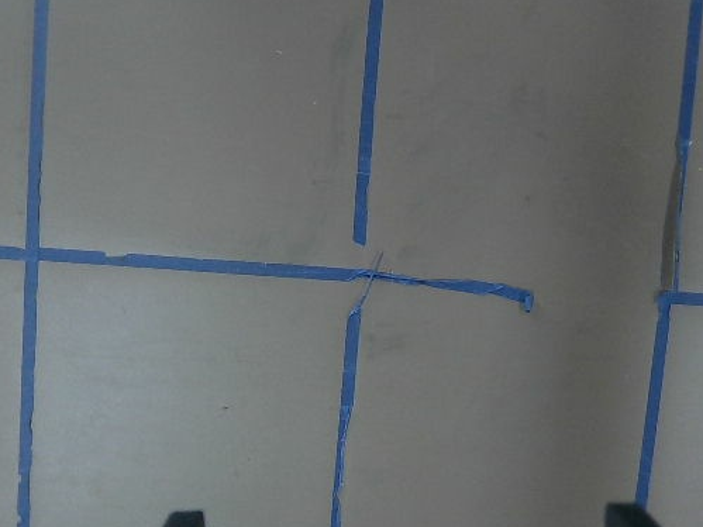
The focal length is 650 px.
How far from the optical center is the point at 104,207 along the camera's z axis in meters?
0.49

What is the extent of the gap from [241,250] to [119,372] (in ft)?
0.44

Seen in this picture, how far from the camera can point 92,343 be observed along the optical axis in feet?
1.64

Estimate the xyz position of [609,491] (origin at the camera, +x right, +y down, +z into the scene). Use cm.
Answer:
(20.5, 18.1, 51.0)

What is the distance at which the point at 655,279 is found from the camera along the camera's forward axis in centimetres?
49.8

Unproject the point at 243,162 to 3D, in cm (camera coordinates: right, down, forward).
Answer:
(-8.1, -7.5, 49.0)

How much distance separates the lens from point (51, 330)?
498 millimetres

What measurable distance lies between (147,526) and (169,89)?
0.34 metres

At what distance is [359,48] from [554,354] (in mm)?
275

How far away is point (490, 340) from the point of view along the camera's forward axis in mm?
501

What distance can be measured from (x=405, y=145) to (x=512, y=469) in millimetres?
266

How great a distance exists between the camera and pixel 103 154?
48.8 centimetres

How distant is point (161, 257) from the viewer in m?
0.49

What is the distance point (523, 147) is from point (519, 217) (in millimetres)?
53

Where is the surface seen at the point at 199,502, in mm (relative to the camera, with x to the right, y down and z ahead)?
(-120, 188, 510)

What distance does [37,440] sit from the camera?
0.51 m

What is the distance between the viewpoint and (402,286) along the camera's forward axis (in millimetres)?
498

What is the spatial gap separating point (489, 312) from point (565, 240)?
8.0 cm
